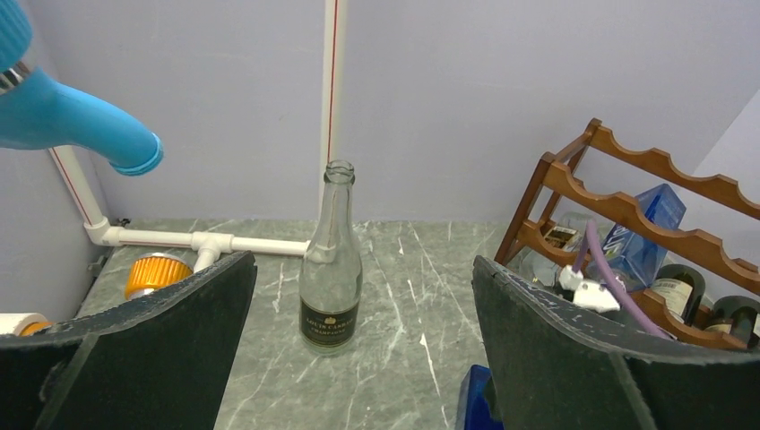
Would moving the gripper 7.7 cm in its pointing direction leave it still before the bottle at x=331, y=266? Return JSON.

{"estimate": true}

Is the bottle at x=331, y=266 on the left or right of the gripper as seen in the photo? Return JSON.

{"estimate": "left"}

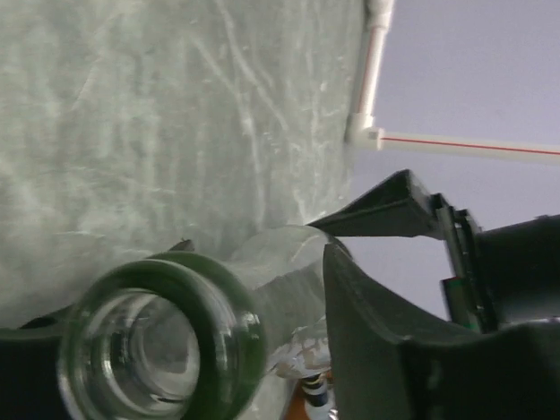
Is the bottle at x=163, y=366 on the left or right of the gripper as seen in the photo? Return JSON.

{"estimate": "left"}

